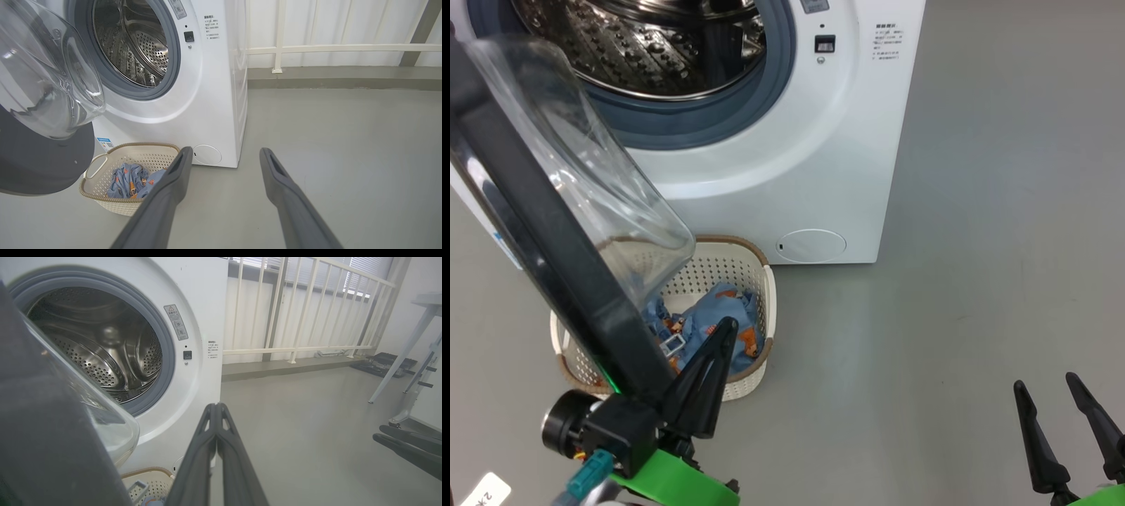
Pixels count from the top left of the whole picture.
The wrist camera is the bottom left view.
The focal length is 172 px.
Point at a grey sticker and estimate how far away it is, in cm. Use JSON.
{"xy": [176, 322], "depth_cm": 38.9}
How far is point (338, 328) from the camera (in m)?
1.737
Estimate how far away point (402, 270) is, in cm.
174.4
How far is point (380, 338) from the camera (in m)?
2.107
